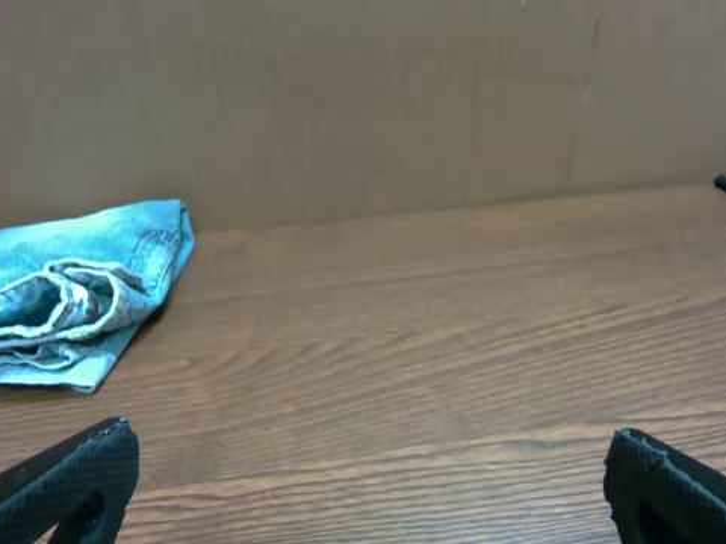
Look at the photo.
**Measure how far the denim is from the gripper's fingertips. A rough figure will do.**
36 cm.

